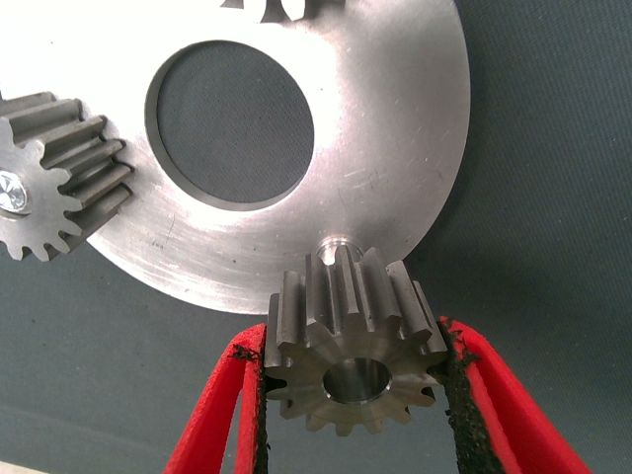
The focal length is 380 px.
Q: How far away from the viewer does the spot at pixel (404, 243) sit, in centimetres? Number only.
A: 12.6
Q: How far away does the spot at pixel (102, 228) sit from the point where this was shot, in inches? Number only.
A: 5.1
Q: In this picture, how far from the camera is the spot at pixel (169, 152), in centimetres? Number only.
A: 12.2
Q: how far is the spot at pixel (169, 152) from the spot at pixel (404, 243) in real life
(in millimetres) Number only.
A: 82
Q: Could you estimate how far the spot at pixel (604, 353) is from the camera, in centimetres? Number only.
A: 15.5
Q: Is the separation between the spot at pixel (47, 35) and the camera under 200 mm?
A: Yes
